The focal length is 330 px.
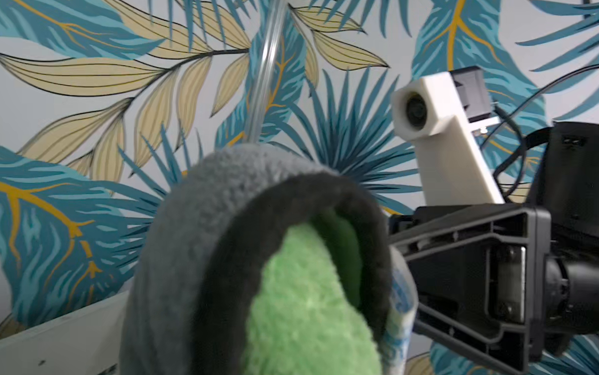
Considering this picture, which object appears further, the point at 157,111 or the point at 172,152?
the point at 172,152

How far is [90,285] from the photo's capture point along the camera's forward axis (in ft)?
2.024

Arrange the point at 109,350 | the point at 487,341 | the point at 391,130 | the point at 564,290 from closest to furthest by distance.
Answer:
1. the point at 487,341
2. the point at 564,290
3. the point at 109,350
4. the point at 391,130

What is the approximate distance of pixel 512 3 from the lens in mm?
643

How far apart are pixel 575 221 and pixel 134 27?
63.4cm

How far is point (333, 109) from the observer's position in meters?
0.815

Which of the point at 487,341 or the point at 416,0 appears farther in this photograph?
the point at 416,0

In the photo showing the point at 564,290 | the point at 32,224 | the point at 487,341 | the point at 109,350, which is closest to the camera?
the point at 487,341

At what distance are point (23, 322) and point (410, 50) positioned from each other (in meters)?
0.870

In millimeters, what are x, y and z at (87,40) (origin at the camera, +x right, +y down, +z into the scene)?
(-330, -213, 495)

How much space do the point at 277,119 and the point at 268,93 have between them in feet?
0.231

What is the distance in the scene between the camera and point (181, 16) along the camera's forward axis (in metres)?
0.638

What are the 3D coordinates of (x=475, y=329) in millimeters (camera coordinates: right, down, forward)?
(80, 61, 159)

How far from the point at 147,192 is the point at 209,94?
0.254 m

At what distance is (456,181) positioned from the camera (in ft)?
0.655

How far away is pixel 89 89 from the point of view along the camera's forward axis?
519mm

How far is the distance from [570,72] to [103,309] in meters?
0.792

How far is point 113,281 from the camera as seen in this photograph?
663 mm

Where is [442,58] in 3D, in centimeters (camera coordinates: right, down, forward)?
(28.6, -24.4, 70.2)

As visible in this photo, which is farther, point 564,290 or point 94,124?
point 94,124

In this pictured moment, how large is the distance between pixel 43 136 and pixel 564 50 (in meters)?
0.868

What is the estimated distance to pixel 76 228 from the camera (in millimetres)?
562

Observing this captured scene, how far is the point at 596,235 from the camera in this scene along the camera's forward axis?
195 millimetres
